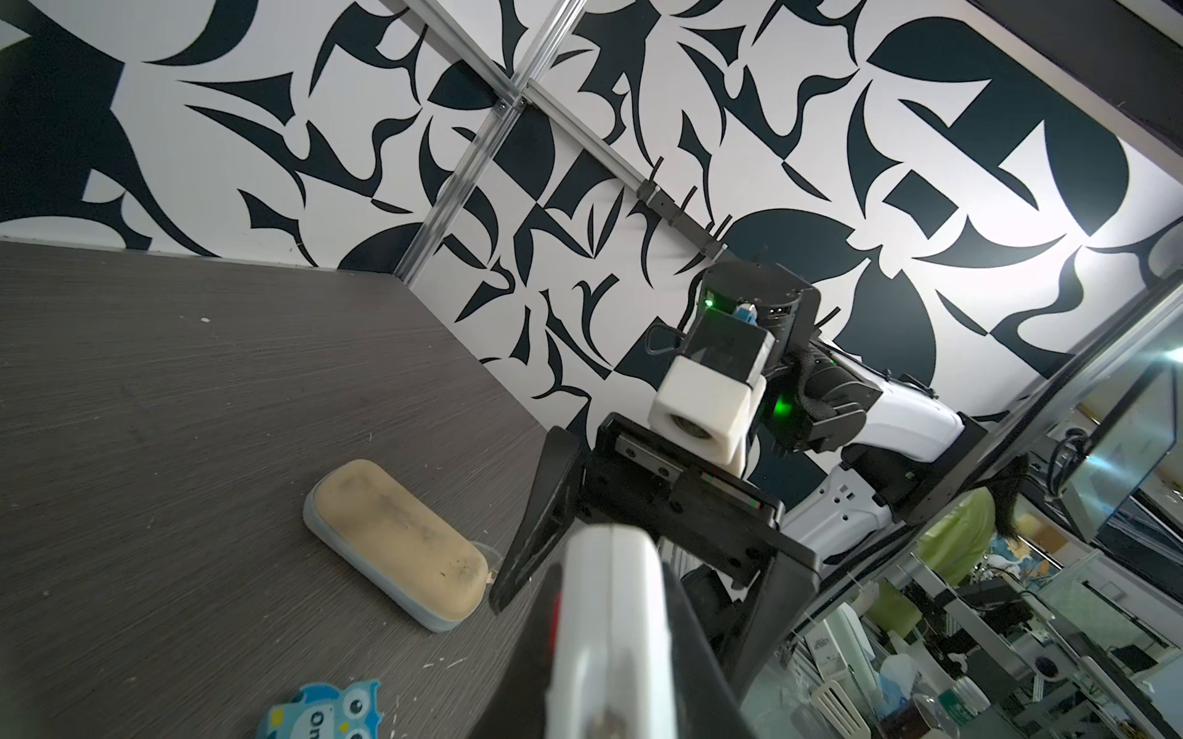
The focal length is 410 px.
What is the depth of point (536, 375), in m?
0.864
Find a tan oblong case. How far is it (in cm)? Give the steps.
Pixel: (395, 543)
Opposite edges: (316, 484), (479, 603)
Size in pixels = sqrt((479 - 316)^2 + (603 - 484)^2) = 202 px
Actual size ≈ 17.8 cm
Distance from the camera = focal length * actual size / size in pixels = 410 * 17.8 / 202 = 36.1 cm
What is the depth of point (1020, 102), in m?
0.623
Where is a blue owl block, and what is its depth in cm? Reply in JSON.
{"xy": [325, 709], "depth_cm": 27.5}
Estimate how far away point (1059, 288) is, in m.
0.634
